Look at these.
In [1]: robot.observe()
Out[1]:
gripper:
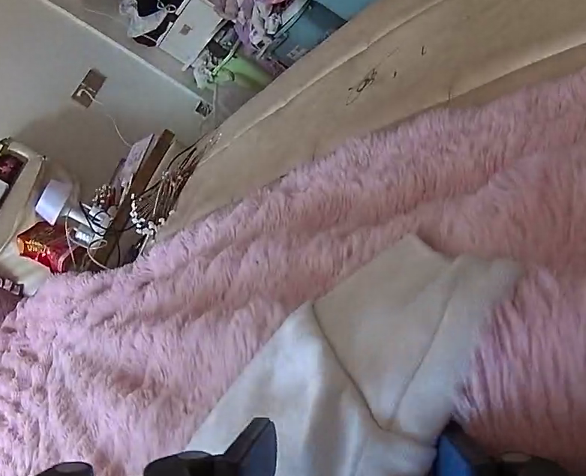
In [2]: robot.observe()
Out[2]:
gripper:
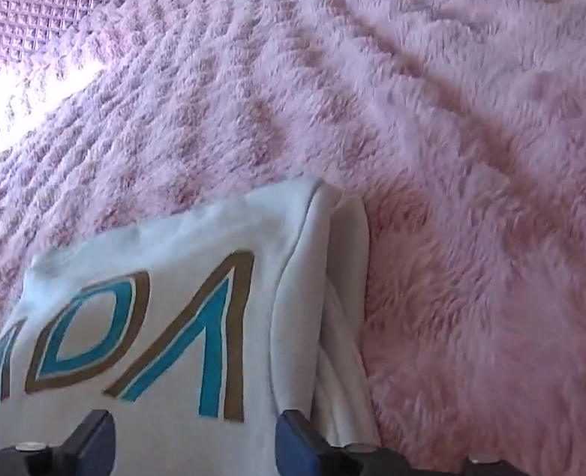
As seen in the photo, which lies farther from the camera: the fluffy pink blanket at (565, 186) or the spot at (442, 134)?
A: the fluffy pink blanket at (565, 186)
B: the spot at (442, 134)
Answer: B
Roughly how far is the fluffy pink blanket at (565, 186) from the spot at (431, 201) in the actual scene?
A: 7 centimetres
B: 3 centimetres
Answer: A
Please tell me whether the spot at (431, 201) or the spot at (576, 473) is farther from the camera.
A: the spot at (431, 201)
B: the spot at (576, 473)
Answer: A
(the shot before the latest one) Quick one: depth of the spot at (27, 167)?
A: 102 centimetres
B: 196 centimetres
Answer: B
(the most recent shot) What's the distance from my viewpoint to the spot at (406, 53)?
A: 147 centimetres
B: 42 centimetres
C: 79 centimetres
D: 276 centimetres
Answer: B
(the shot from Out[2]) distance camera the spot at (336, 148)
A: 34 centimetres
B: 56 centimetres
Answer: A
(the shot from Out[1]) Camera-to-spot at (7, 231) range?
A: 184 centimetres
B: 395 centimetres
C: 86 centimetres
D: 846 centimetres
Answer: A
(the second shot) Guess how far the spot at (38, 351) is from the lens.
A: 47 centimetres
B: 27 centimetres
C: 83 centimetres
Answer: B
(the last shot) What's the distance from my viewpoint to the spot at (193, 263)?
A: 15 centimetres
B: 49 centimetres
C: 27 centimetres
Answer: C
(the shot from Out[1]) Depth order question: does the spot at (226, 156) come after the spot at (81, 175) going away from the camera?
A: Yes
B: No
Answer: B
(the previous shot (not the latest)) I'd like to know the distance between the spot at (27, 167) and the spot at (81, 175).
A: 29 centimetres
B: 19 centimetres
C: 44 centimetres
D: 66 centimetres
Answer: A
